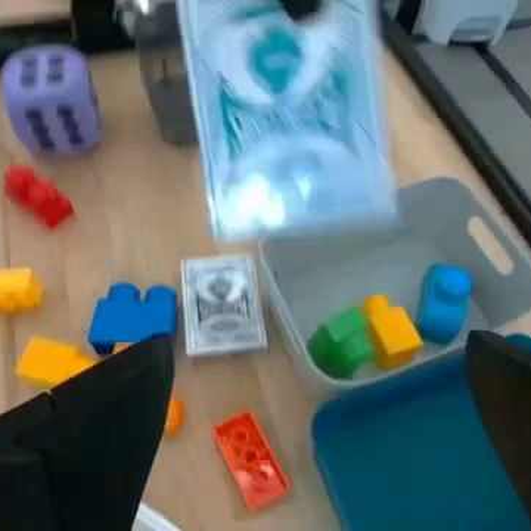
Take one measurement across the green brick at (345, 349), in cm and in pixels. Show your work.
Real size ≈ 4.4 cm
Edges: (330, 318), (356, 371)
Size in the image = sqrt((356 - 330)^2 + (371 - 318)^2) = 59 px
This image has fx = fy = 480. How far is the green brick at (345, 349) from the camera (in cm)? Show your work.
Depth = focal length * real size / size in the image = 480 * 4.4 / 59 = 35.8 cm
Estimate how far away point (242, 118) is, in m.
0.162
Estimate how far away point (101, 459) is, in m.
0.072
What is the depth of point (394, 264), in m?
0.455
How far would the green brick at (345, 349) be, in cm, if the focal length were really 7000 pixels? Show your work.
Depth = focal length * real size / size in the image = 7000 * 4.4 / 59 = 522.0 cm
